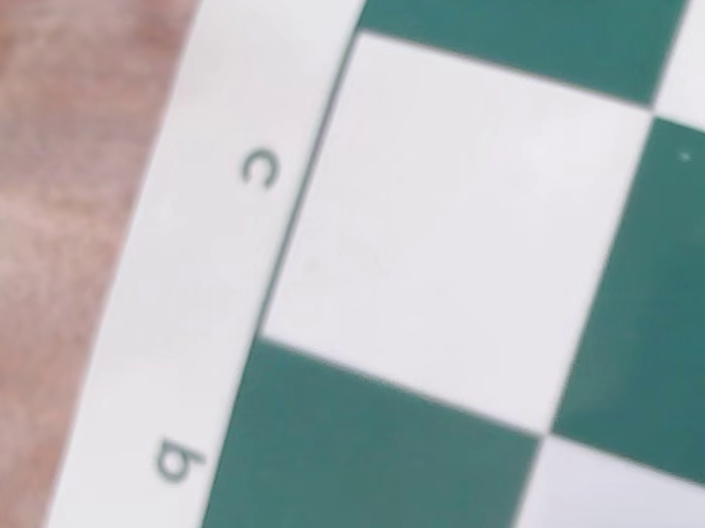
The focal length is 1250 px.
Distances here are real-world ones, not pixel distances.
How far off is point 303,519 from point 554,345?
0.114 ft

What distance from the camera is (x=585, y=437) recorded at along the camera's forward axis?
4.98 inches

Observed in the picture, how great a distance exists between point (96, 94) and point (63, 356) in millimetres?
33

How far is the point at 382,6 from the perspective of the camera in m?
0.14

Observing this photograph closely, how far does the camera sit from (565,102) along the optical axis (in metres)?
0.13

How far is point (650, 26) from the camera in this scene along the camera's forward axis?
0.421ft

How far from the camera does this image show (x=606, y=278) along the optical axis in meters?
0.13

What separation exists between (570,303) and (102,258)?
5.9 centimetres

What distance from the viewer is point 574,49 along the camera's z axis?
0.13 metres

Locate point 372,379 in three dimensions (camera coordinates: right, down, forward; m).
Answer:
(0.002, 0.013, 0.135)

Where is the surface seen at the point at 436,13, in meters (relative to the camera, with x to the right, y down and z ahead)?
(0.009, -0.029, 0.137)

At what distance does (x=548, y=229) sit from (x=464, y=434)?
2.3 cm

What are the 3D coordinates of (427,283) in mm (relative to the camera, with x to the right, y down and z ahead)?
(8, 2, 134)

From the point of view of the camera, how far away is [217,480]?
14.1 centimetres

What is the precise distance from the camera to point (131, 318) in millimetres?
148

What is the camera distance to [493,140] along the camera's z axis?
133 mm

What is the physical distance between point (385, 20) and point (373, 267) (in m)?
0.03

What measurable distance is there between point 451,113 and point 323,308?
1.01 inches
